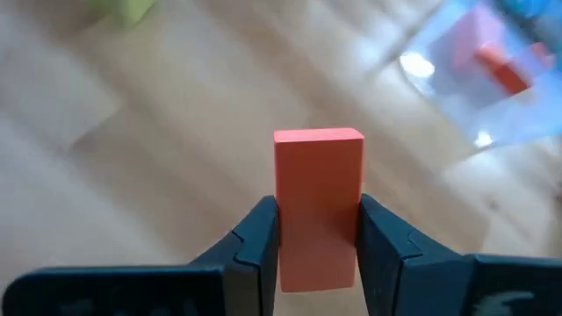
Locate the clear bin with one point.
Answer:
(492, 79)

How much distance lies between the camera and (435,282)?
53 millimetres

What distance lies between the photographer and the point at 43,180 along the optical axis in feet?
0.461

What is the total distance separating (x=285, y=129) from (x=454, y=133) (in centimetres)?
16.2

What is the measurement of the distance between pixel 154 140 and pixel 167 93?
0.032m

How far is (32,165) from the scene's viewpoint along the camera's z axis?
14.1 centimetres

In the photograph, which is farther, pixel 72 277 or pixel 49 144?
pixel 49 144

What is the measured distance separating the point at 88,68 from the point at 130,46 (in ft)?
0.094

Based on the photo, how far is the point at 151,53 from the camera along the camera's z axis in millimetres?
180

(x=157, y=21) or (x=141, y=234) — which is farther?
(x=157, y=21)

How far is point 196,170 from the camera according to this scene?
6.60 inches

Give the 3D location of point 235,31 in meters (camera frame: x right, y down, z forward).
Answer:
(-0.037, -0.094, 0.208)

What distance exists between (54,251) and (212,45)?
5.93 inches

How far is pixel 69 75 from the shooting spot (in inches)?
6.29

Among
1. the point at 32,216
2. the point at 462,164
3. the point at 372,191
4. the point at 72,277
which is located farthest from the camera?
the point at 462,164

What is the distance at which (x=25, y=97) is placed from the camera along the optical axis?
0.149 meters

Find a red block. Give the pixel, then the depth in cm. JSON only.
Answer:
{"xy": [318, 202], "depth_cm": 9.3}

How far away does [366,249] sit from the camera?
0.277 feet

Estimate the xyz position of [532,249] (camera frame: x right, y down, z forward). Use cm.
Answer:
(21.2, 7.8, 24.2)
